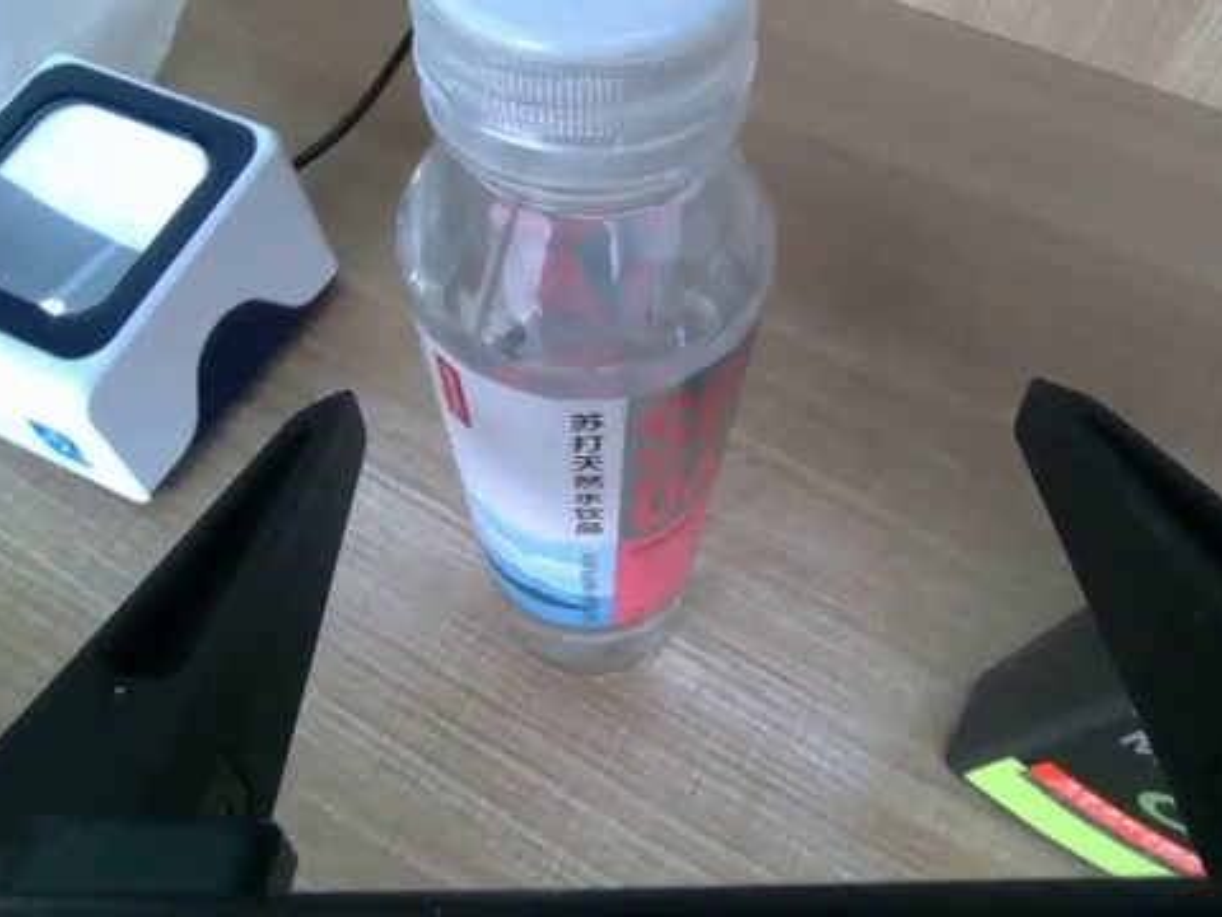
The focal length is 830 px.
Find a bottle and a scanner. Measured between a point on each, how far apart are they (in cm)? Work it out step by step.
Bottle: pixel (586, 332), depth ~ 11.9 cm
Scanner: pixel (80, 268), depth ~ 24.9 cm
Difference across the image ~ 16.3 cm
Depth difference = 24.9 - 11.9 = 13.0 cm
Total distance = sqrt(difference across the image**2 + depth difference**2) = sqrt(16.3**2 + 13.0**2) = 20.8 cm
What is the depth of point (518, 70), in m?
0.097
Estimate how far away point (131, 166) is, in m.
0.270
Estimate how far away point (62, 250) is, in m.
0.252
